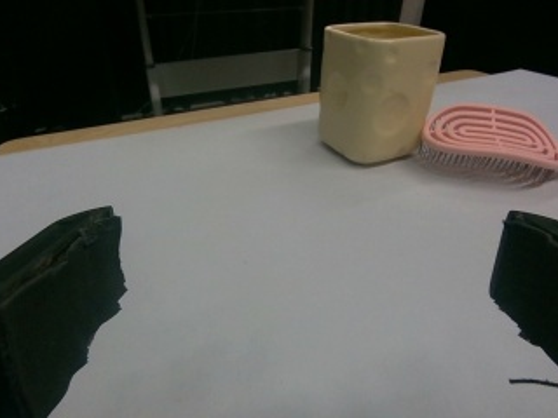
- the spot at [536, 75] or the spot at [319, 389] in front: spot at [319, 389]
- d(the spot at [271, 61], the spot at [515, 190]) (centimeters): 166.0
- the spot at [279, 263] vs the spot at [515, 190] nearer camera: spot at [279, 263]
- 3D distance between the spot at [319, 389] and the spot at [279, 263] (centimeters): 8.6
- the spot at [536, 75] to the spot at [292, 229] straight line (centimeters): 58.8
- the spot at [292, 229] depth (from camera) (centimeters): 27.2
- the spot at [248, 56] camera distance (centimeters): 175.7
